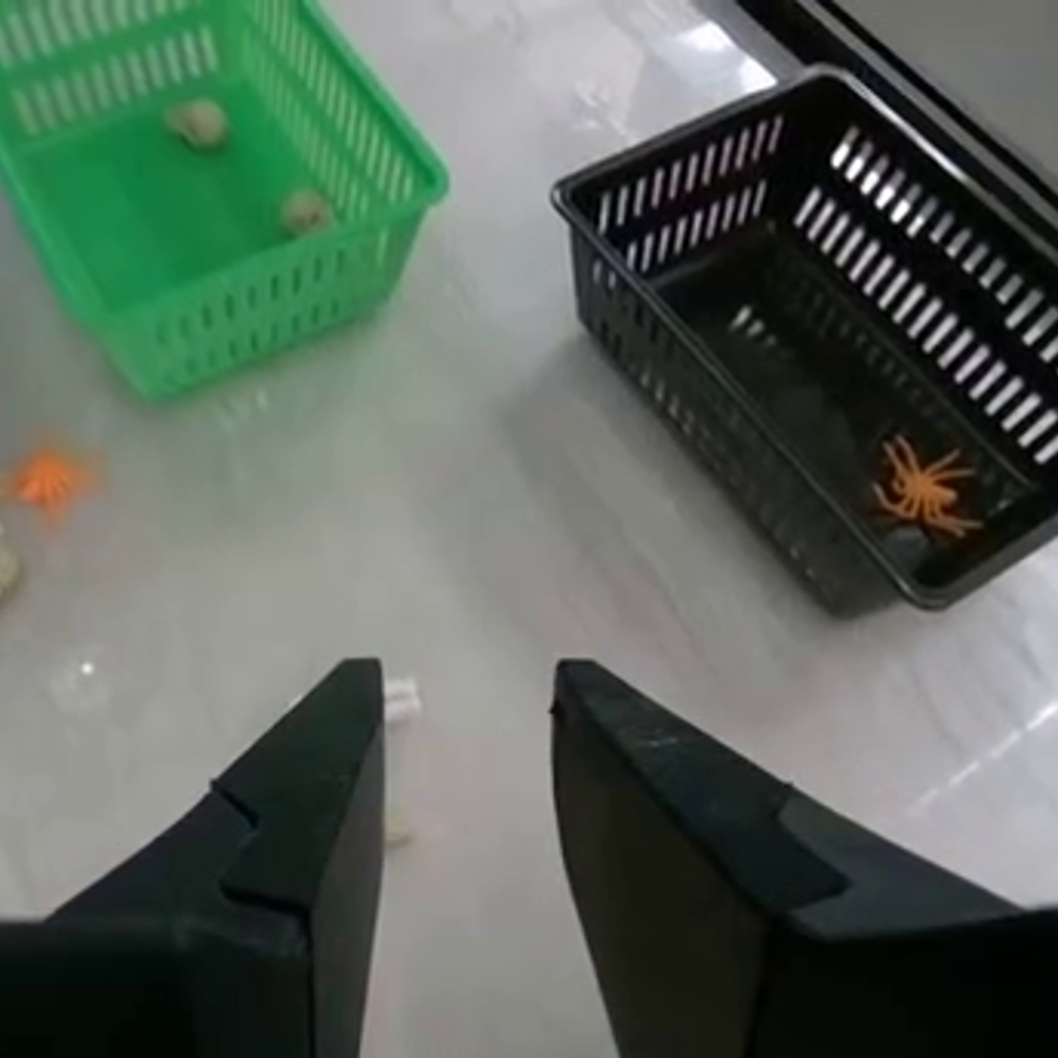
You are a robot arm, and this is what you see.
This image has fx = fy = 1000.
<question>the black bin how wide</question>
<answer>6.1 in</answer>
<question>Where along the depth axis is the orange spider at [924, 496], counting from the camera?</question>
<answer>11.8 in</answer>
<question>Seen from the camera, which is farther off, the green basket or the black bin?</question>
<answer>The black bin</answer>
